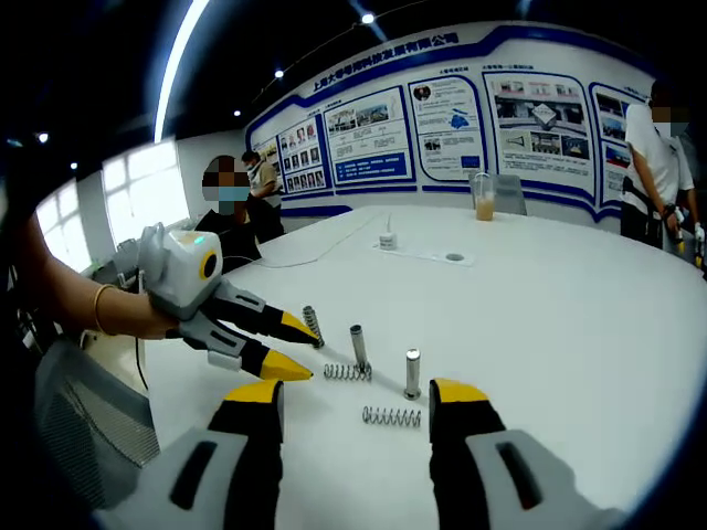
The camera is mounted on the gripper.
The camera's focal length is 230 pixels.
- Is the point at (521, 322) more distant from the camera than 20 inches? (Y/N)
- N
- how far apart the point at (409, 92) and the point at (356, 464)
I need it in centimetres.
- Around 257 centimetres
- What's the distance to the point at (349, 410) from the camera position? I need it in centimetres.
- Around 19 centimetres
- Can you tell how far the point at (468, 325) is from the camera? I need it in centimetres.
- Around 28 centimetres
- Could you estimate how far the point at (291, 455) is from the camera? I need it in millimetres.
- Around 149 millimetres
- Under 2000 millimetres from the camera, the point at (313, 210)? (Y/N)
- N
